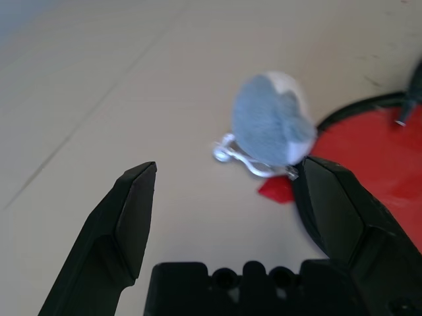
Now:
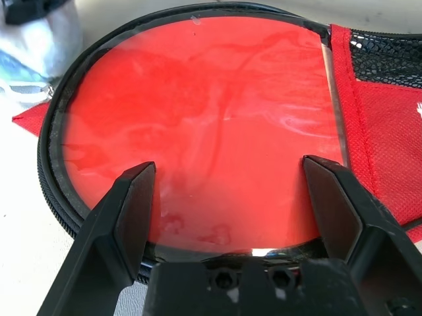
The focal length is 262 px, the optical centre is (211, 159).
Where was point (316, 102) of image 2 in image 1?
out of view
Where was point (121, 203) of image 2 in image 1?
on the gripper
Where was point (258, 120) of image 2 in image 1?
out of view
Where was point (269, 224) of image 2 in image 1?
out of view
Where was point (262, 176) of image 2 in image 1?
out of view
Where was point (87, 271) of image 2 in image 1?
on the gripper
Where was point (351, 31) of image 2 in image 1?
out of view
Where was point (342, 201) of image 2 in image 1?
on the gripper
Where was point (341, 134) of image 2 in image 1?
out of view
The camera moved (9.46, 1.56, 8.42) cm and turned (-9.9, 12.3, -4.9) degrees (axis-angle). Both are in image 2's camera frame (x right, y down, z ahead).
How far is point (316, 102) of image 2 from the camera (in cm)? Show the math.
In image 1: out of view, so can't triangulate
Estimated depth ~ 14.4 cm
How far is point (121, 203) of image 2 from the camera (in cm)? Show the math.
In image 1: it moves with the camera, so can't triangulate
Estimated depth ~ 8.8 cm
